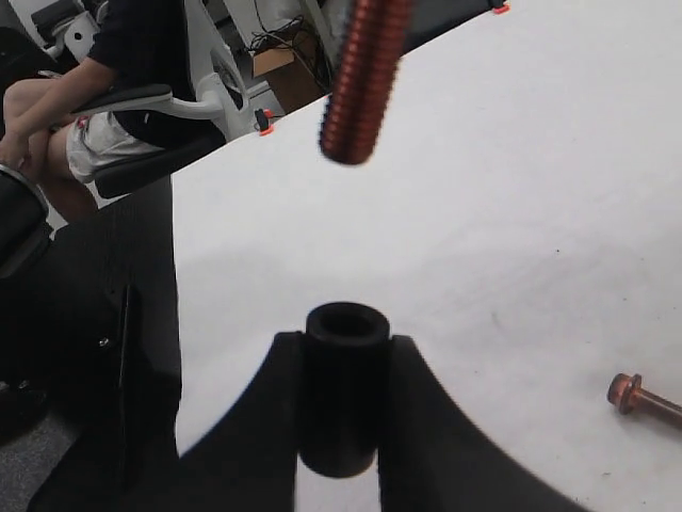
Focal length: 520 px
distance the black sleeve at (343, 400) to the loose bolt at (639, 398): 0.193 metres
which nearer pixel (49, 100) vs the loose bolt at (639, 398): the loose bolt at (639, 398)
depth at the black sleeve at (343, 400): 0.104 metres
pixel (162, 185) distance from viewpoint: 0.652 metres
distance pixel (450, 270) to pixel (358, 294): 0.067 metres
